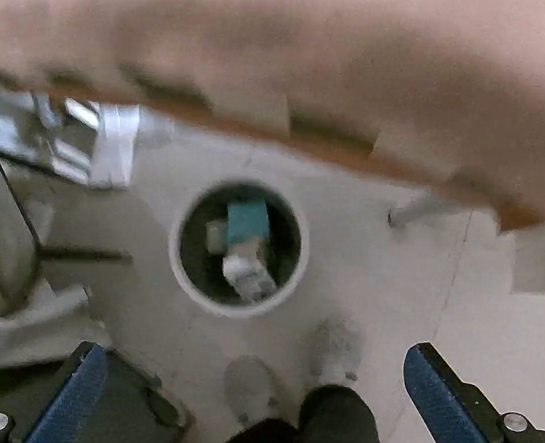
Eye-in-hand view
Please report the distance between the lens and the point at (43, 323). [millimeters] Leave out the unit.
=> 613
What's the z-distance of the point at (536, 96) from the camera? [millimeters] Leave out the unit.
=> 150
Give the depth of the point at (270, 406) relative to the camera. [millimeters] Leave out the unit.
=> 812
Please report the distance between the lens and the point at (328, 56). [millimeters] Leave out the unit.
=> 179
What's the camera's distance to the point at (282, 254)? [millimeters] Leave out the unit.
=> 723
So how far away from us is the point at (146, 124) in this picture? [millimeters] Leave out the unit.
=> 976
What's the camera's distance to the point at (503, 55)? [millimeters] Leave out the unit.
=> 150
